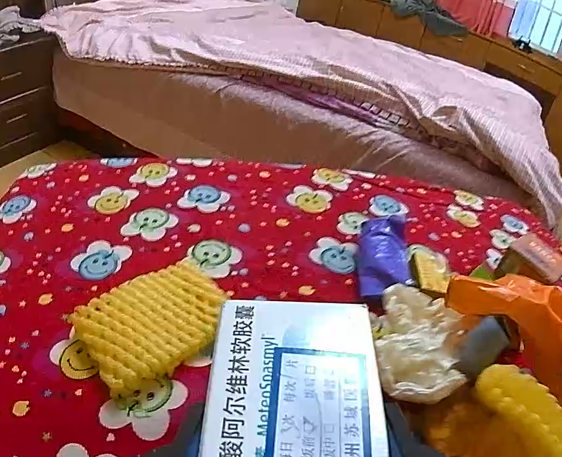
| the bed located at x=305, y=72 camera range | 102.0 cm |
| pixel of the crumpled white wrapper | x=413, y=348 |
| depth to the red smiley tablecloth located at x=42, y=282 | 21.8 cm |
